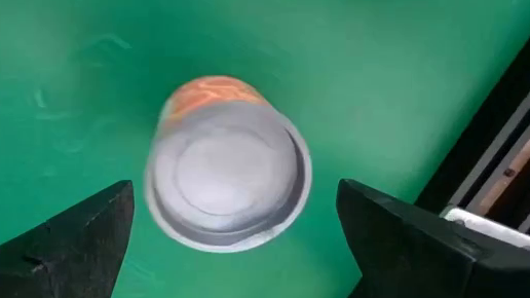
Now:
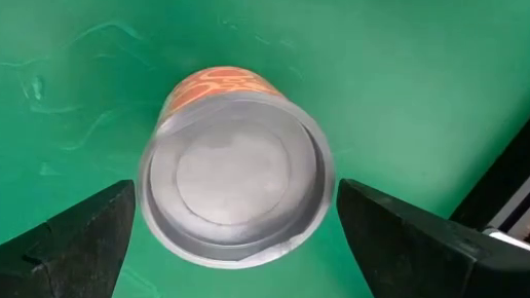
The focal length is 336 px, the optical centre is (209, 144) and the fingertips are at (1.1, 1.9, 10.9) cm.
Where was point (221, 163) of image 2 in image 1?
[216, 162]
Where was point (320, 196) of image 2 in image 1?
[301, 189]
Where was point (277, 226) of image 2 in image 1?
[263, 216]
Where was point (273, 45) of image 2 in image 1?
[256, 53]
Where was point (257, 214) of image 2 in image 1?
[246, 205]
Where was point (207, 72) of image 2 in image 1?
[204, 81]
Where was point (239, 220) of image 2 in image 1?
[230, 211]
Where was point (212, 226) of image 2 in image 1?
[206, 216]
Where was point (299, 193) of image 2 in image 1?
[282, 187]
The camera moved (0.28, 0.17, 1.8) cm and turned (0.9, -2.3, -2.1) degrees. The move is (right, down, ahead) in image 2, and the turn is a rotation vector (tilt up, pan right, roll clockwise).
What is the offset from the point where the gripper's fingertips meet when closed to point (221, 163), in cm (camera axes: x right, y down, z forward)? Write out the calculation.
Match in image 1: (216, 162)
Lens distortion: small
Without the rotation = (216, 162) rotated by (-0.9, 2.3, 2.1) degrees = (229, 168)
Shift in x = 229 - 221 = 8 px, too small to triangulate
Depth: about 11.4 cm
Right of the camera = (x - centre x) * depth / focal length = (221 - 209) * 11.4 / 336 = 0.4 cm
Down from the camera = (y - centre y) * depth / focal length = (163 - 144) * 11.4 / 336 = 0.6 cm
From the fingertips = (right, down, depth) - fingertips = (0.4, 0.6, 11.4) - (1.1, 1.9, 10.9) = (-0.7, -1.3, 0.5) cm
Would closing now pinch that exact spot? maybe
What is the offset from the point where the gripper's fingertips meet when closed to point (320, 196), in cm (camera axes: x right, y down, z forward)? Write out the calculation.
Match in image 1: (301, 189)
Lens distortion: small
Without the rotation = (301, 189) rotated by (-0.9, 2.3, 2.1) degrees = (314, 199)
Shift in x = 314 - 320 = -6 px, too small to triangulate
Depth: about 11.1 cm
Right of the camera = (x - centre x) * depth / focal length = (320 - 209) * 11.1 / 336 = 3.7 cm
Down from the camera = (y - centre y) * depth / focal length = (196 - 144) * 11.1 / 336 = 1.7 cm
From the fingertips = (right, down, depth) - fingertips = (3.7, 1.7, 11.1) - (1.1, 1.9, 10.9) = (2.6, -0.2, 0.2) cm
Would closing now pinch that exact spot? maybe
